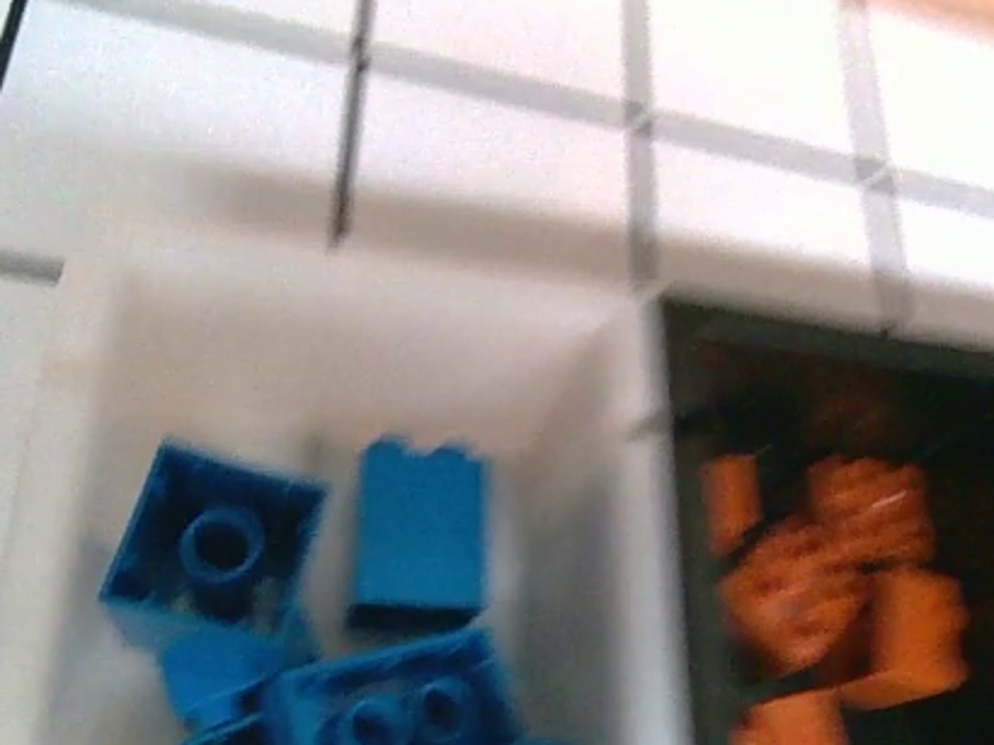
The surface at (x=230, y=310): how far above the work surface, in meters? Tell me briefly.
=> It's 0.064 metres up.
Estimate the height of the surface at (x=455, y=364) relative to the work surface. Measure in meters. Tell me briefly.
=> Its height is 0.054 metres.
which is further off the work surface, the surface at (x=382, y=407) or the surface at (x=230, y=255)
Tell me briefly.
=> It's the surface at (x=230, y=255).
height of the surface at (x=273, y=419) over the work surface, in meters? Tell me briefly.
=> It's 0.017 metres up.
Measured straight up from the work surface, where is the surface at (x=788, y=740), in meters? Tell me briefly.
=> It's 0.036 metres up.
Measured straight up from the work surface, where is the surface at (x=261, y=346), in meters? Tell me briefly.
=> Its height is 0.051 metres.
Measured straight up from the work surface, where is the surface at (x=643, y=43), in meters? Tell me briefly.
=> It's 0.000 metres up.
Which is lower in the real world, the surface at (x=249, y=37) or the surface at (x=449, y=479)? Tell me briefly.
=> The surface at (x=249, y=37) is lower.
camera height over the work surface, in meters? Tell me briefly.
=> It's 0.252 metres up.
